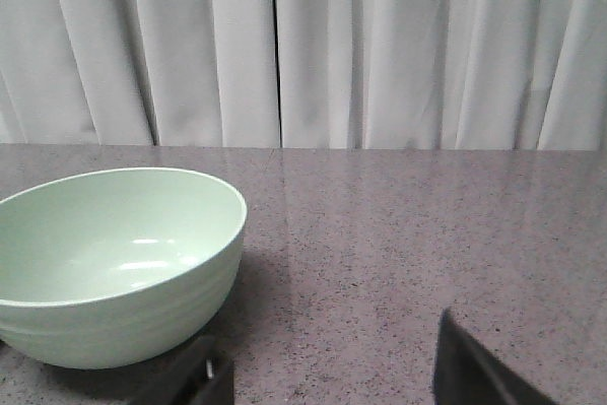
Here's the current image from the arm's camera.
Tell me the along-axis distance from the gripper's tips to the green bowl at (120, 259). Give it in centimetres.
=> Roughly 31.3 centimetres ahead of the tips.
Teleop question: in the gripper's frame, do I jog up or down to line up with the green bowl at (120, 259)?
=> It's down in the gripper's frame.
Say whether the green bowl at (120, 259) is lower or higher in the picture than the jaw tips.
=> In the picture, the green bowl at (120, 259) appears higher than the jaw tips.
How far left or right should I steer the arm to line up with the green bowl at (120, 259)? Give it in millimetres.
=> Estimate: 186 millimetres to the left.
